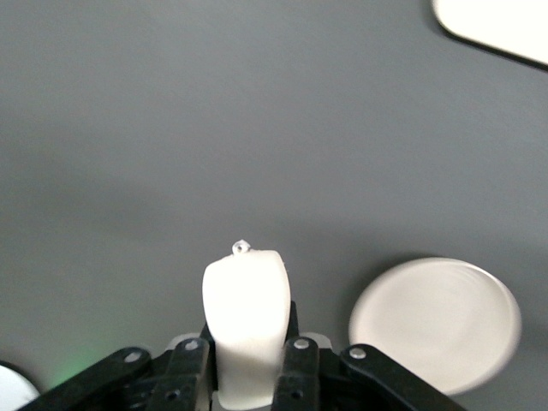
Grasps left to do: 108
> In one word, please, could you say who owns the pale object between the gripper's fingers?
Unknown
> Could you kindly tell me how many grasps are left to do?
108 grasps
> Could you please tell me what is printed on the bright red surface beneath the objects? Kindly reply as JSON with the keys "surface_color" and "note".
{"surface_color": "grey", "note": "The surface is grey rather than bright red, and no print is visible on it."}
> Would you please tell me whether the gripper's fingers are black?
Yes, the gripper's fingers are black.
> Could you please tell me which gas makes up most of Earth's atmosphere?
Nitrogen
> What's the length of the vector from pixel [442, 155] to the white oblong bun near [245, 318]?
0.334 m
